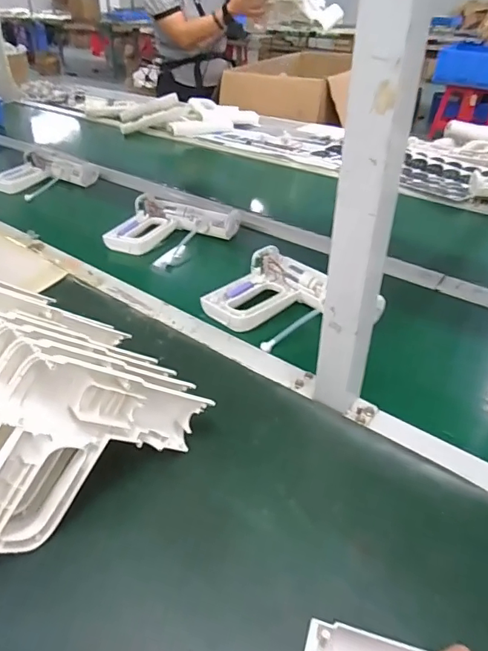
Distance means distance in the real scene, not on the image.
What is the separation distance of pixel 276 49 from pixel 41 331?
6.009 feet

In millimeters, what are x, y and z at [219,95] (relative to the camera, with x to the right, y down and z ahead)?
(-98, -907, 1807)

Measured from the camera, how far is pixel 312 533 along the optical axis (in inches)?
17.59

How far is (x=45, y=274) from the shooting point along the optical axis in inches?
30.81

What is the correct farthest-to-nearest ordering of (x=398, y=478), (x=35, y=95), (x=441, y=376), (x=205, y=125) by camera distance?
(x=35, y=95), (x=205, y=125), (x=441, y=376), (x=398, y=478)

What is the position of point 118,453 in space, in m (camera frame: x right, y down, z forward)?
(-0.132, 0.133, 0.490)

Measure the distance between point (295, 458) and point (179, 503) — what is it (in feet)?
0.425

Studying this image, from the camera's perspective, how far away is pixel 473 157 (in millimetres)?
1224

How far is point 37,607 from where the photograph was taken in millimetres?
409

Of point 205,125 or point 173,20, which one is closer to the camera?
point 205,125

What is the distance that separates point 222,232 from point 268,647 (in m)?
0.674

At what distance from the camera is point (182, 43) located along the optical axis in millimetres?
1832

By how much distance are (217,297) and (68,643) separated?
45.5 cm

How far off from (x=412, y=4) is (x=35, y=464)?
1.486 ft

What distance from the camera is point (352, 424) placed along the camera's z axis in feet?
1.779

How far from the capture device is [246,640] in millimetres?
397

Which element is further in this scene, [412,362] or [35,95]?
[35,95]

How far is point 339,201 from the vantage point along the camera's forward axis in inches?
16.45

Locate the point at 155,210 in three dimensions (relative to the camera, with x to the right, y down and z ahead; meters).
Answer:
(-0.192, -0.247, 0.989)

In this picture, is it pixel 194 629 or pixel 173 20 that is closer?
pixel 194 629

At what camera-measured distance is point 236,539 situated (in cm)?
44.4

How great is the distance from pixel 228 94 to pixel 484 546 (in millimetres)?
1781

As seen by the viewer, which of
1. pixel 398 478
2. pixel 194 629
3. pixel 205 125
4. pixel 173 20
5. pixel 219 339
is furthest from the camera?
pixel 173 20
